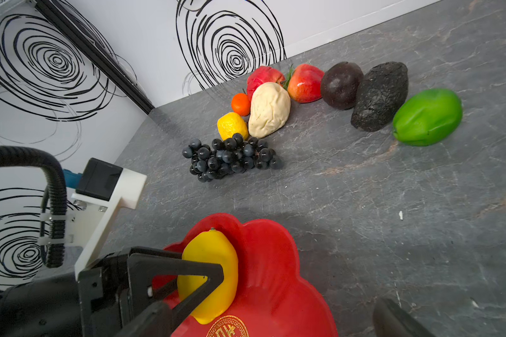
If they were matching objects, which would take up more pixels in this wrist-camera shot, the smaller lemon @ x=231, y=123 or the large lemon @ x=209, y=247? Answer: the large lemon
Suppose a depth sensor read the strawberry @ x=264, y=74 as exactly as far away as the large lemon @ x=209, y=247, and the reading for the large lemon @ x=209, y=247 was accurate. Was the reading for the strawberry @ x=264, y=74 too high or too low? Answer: too low
